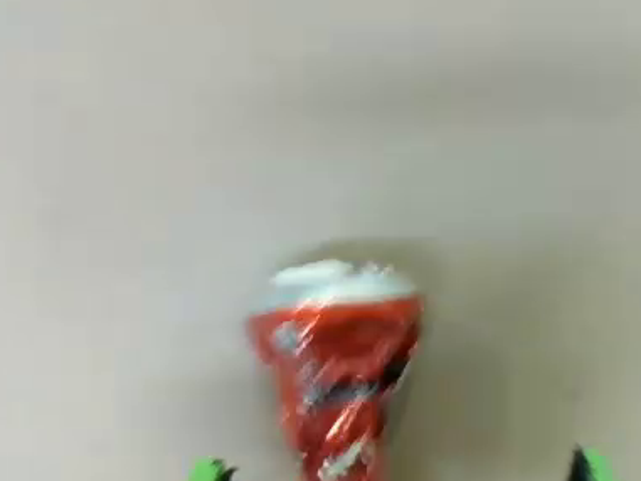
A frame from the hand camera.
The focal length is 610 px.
Give the depth of the red can seen at x=342, y=465 relative to the camera. I need it in cm. Leave out the unit. 15.6
Depth to the table seen at x=49, y=227, please. I need it in cm. Leave out the unit. 21.2
quick q: point x=27, y=140 under 10 cm from the cam? True or false? false
What's the range from the camera to point x=153, y=249 in cm? Leave out the unit. 20.9
